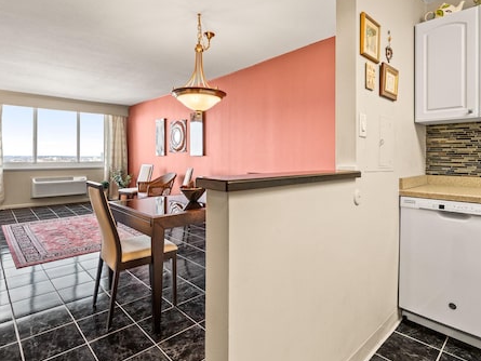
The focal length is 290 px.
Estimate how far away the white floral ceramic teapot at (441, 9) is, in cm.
199.9
